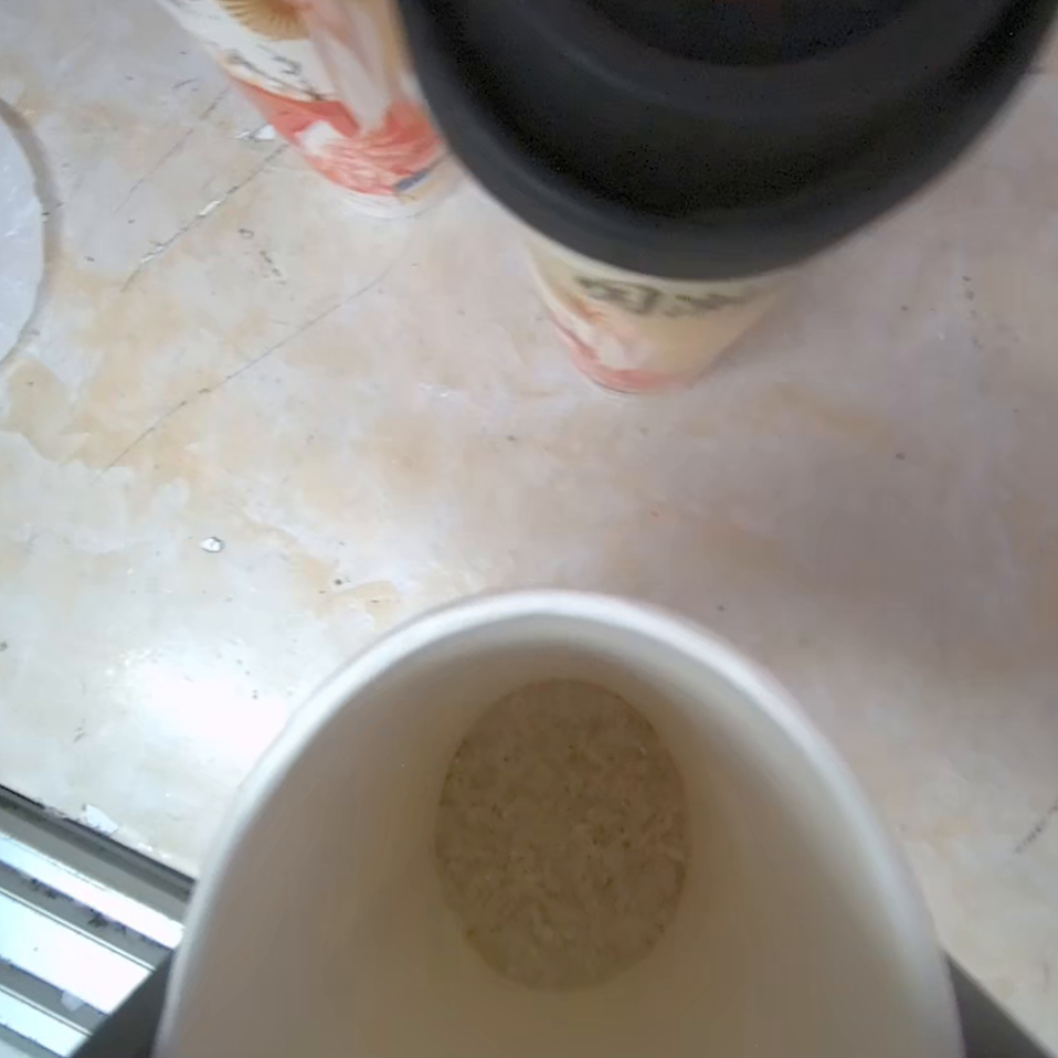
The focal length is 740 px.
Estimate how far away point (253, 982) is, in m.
0.084
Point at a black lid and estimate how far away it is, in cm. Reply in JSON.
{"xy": [706, 69], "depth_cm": 8.2}
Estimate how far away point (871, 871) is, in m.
0.074
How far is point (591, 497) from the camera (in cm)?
26.8
